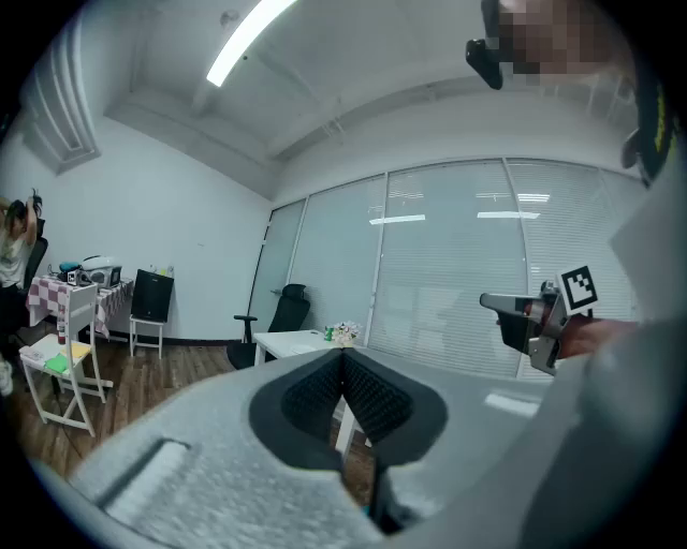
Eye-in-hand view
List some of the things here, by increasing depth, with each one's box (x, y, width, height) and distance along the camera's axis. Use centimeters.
1. white flower bunch: [333, 322, 29, 22], 104.3 cm
2. black office chair: [226, 284, 84, 86], 157.9 cm

